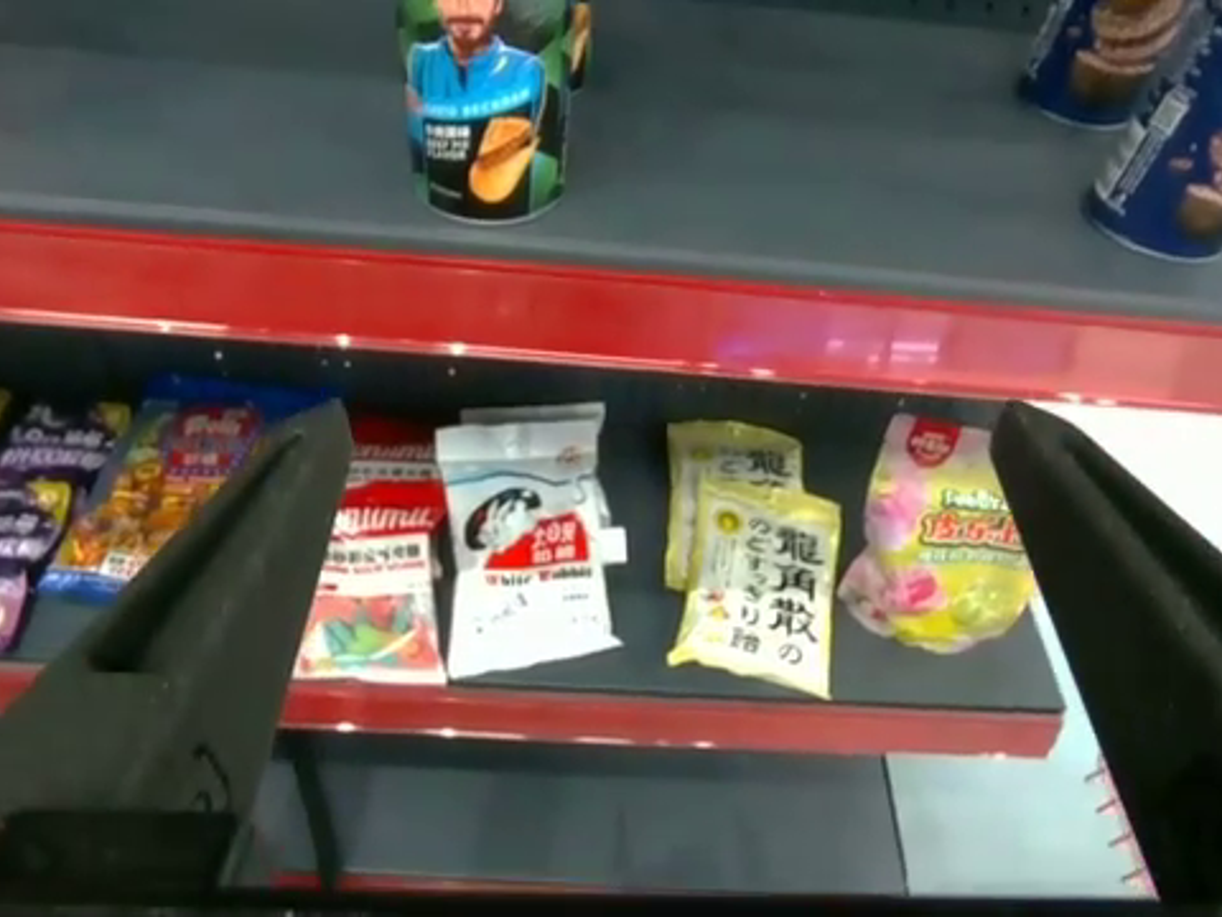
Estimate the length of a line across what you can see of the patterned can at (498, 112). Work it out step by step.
Actual size ≈ 6.0 cm
Edges: (411, 112), (566, 112)
Size in pixels = 566 − 411 = 155 px
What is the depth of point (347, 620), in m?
0.67
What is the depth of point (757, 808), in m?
1.01
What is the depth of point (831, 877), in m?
0.97
